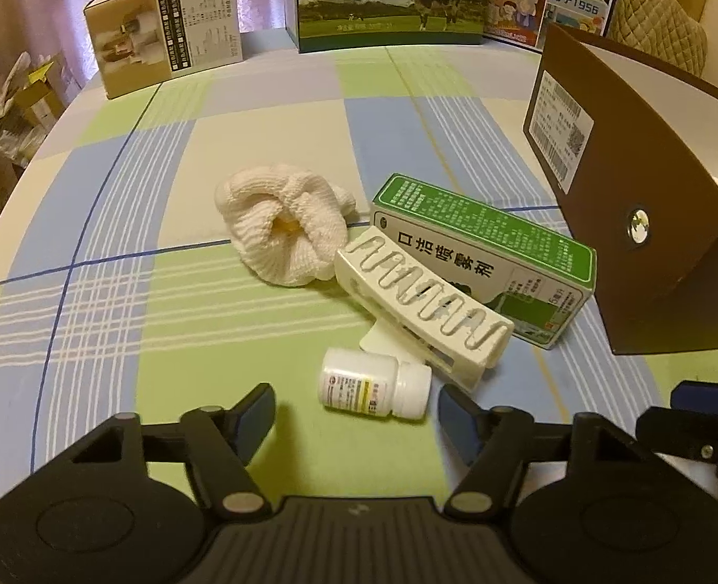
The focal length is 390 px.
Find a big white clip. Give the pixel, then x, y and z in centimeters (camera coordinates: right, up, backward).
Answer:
(421,298), at (2.7, -0.3, -16.7)

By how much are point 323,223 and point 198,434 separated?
4.83 inches

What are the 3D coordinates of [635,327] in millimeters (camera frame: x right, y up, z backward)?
(151, -19, -175)

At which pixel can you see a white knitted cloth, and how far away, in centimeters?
(285, 224), 19.8 centimeters

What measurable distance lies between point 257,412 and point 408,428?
0.253ft

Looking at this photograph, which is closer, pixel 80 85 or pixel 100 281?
pixel 100 281

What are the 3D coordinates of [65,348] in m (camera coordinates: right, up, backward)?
(-0.179, -0.034, -0.188)

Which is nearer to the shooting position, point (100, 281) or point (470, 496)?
point (470, 496)

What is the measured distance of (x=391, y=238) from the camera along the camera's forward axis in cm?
19.4

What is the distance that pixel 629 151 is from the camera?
17.2 centimetres

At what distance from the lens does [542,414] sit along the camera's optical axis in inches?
6.89

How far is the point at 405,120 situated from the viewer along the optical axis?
1.076 feet

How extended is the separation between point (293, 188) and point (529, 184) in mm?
198

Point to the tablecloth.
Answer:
(107,288)

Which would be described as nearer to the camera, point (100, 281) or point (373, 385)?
point (373, 385)

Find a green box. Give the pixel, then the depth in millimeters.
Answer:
(483,255), 173 millimeters

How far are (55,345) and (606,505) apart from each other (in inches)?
10.63

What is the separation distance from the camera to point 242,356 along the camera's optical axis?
19.3cm

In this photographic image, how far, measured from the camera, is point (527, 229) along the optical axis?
175 mm

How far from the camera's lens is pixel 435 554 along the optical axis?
4.8cm

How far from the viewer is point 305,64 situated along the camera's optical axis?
402 millimetres
